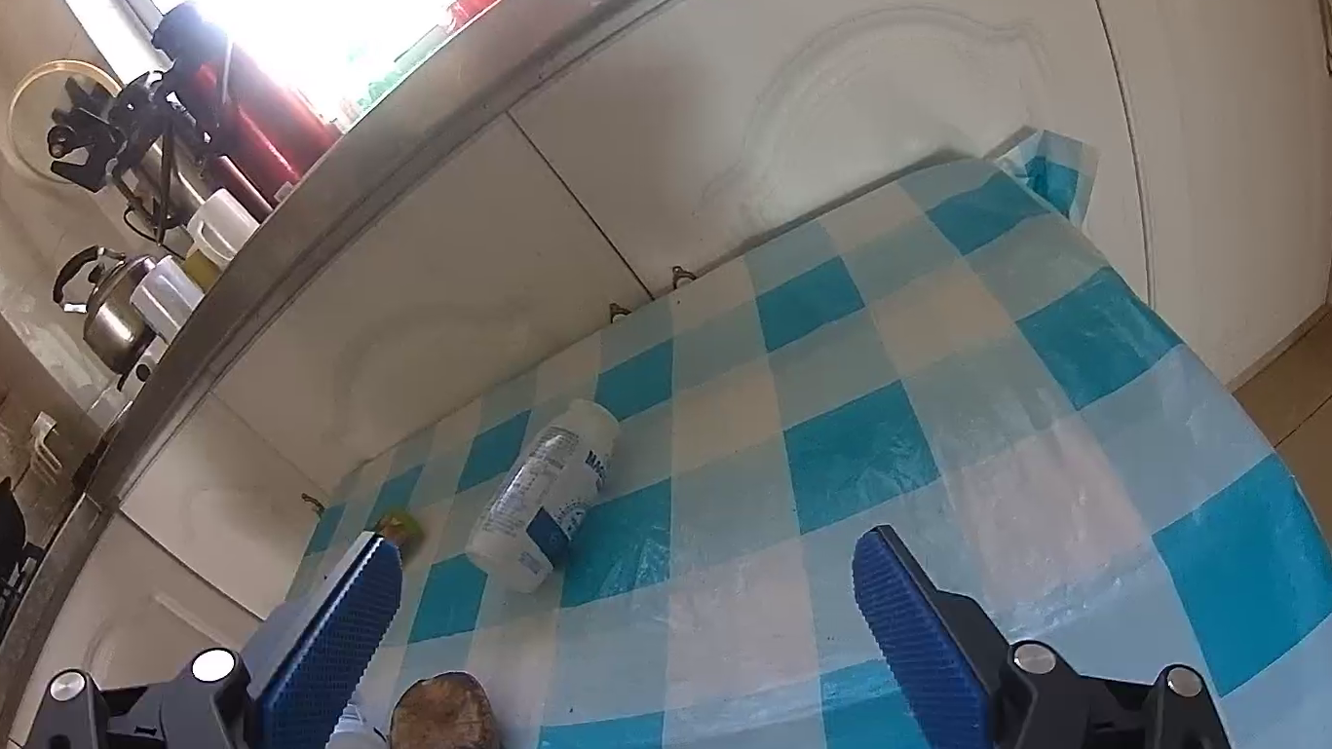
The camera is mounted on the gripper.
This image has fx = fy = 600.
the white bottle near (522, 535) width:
1.5 inches
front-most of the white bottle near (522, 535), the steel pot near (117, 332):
The white bottle
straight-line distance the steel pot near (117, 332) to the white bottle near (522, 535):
36.6 inches
